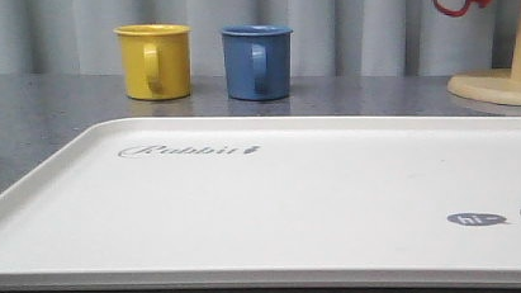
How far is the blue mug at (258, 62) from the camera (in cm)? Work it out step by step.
True span ≈ 6.4 cm
Edge pixels: (226, 62), (289, 62)
Apparent span = 289 - 226 = 63 px
Focal length ≈ 620 px
Depth = focal length × true span / apparent span = 620 × 6.4 / 63 = 63.0 cm
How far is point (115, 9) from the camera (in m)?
0.747
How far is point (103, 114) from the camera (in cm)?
79.0
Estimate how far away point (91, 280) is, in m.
0.264
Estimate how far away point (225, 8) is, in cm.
74.5
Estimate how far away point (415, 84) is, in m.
0.835
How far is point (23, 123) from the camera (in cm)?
80.3
